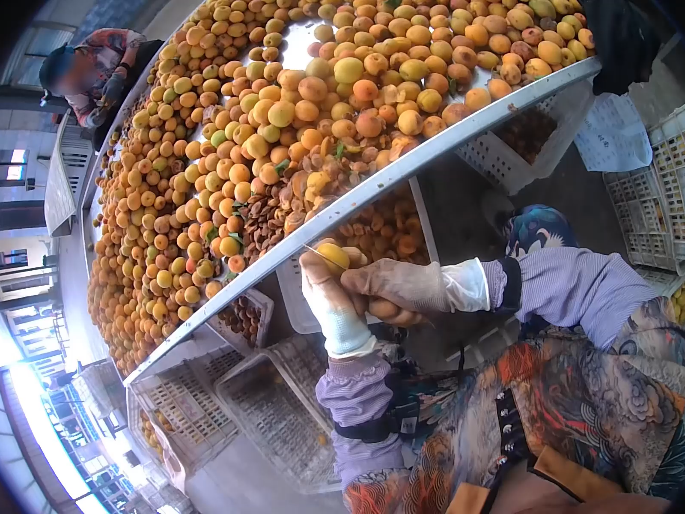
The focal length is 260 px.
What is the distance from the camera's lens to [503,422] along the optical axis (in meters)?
0.210

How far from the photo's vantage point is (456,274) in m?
0.262

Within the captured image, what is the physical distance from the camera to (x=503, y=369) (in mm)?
299

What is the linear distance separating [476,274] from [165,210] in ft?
2.293

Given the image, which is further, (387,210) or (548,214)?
(387,210)

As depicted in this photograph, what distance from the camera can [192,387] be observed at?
0.738 m

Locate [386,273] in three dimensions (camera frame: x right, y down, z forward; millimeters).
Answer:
(47, 18, 278)

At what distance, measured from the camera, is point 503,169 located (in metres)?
0.527

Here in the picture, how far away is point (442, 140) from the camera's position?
0.970 feet

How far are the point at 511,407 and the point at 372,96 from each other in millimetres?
458

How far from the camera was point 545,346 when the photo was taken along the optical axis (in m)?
0.281

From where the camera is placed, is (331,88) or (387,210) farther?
(387,210)

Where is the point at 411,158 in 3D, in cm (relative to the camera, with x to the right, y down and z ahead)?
(8.7, -12.7, 31.4)

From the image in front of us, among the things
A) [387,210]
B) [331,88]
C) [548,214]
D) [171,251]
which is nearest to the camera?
[548,214]

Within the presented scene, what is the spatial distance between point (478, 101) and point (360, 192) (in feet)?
0.728

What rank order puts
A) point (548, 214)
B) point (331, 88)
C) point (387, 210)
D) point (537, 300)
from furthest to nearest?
point (387, 210) → point (331, 88) → point (548, 214) → point (537, 300)

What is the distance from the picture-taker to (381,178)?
32.9 cm

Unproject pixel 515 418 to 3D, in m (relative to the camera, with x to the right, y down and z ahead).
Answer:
(0.190, 0.178, 0.201)

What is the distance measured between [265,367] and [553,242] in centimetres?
105.6

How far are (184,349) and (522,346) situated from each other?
4.797 feet

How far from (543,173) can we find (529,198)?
0.284 meters

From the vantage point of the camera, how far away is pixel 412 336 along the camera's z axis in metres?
0.757
